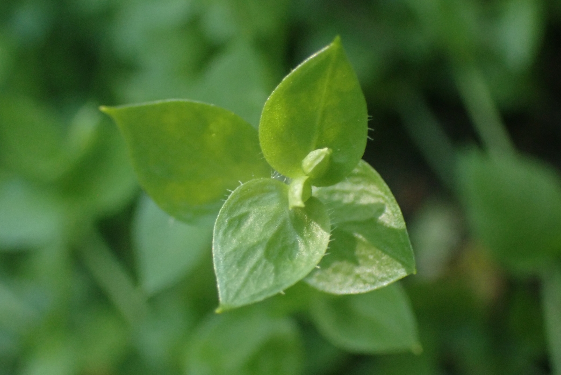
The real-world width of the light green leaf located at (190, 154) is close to 0.8 cm.
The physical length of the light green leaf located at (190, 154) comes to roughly 1.2 cm.
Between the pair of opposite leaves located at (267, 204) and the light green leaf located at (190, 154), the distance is 0.7 cm.
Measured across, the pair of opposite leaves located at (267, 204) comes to 2.1 cm.
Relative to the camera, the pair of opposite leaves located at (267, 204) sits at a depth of 5.1 cm.
